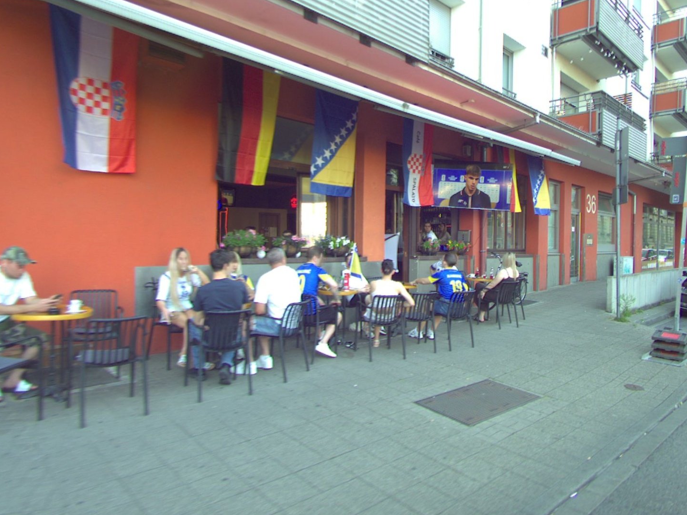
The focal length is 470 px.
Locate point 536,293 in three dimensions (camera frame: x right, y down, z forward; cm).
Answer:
(489, 87, 1187)

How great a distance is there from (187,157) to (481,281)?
542 centimetres

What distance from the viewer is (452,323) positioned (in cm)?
710

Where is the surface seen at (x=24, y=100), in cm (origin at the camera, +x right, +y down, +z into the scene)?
(-336, -160, 511)

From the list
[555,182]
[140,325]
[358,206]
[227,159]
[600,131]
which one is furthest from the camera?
[555,182]

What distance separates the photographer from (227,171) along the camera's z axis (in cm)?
612

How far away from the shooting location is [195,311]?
14.5 ft

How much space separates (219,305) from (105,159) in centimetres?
233

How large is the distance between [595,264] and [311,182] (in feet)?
40.1

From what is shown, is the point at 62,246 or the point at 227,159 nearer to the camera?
the point at 62,246

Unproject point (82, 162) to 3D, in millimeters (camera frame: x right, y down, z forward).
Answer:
(-2805, -991, 5203)

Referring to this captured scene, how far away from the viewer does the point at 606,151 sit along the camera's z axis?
1324 cm

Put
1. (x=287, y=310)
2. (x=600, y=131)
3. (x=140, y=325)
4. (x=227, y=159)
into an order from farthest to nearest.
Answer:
(x=600, y=131)
(x=227, y=159)
(x=140, y=325)
(x=287, y=310)

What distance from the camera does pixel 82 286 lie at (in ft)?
17.6

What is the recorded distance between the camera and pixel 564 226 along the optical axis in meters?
13.8

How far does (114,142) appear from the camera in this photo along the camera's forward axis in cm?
531

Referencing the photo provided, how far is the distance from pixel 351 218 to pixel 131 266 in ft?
12.8

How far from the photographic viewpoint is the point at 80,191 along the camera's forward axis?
5.32 m

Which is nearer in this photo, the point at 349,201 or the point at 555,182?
the point at 349,201

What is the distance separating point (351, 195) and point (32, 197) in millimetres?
4771

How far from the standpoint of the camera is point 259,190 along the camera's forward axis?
16113 mm

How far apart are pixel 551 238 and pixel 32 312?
1291 centimetres

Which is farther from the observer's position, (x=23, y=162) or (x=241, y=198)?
(x=241, y=198)
